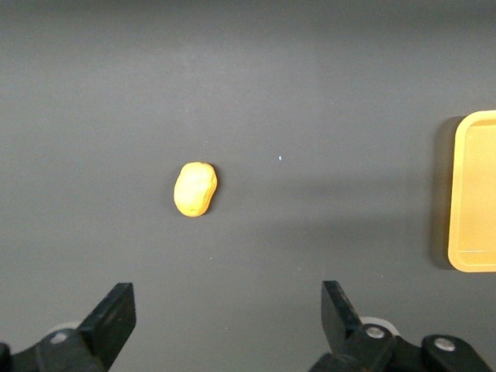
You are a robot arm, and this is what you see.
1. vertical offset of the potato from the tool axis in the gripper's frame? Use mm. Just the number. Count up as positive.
24
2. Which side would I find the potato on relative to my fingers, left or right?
left
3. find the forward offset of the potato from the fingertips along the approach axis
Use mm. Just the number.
357
